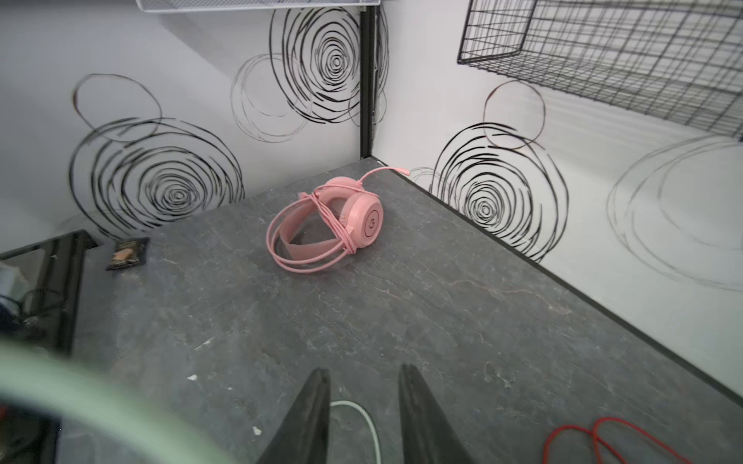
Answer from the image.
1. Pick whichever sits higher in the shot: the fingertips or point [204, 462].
the fingertips
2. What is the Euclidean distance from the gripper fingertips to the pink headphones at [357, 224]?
14.9 in
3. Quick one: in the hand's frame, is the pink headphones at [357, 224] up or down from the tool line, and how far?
down 4.6 in
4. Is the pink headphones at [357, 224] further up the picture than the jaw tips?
yes
